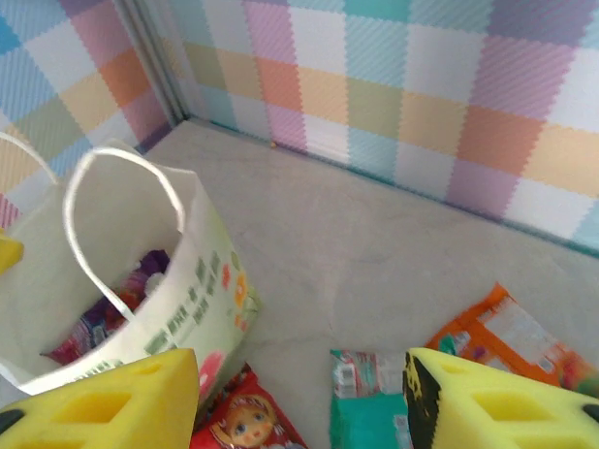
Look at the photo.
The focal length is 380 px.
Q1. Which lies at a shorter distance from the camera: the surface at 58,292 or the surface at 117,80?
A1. surface at 58,292

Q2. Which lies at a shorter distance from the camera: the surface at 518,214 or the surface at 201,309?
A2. surface at 201,309

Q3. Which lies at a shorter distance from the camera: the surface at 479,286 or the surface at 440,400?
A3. surface at 440,400

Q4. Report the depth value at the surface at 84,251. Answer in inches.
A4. 15.5

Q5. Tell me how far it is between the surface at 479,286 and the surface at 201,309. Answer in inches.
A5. 14.5

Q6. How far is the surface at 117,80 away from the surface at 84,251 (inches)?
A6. 18.7

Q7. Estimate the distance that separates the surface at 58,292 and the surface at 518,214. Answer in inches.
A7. 23.2

